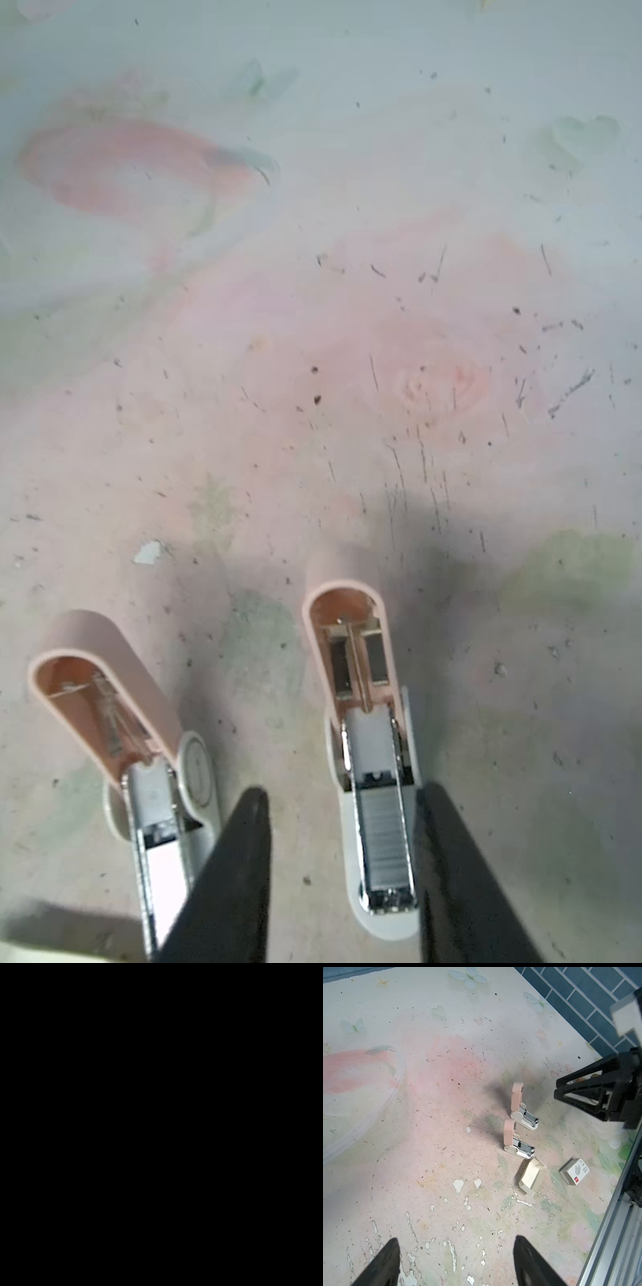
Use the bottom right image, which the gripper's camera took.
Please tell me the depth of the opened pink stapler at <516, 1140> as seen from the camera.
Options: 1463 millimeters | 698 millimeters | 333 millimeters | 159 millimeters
333 millimeters
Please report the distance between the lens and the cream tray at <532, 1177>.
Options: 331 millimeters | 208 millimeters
331 millimeters
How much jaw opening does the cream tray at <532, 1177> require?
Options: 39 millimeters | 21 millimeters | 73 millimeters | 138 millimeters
39 millimeters
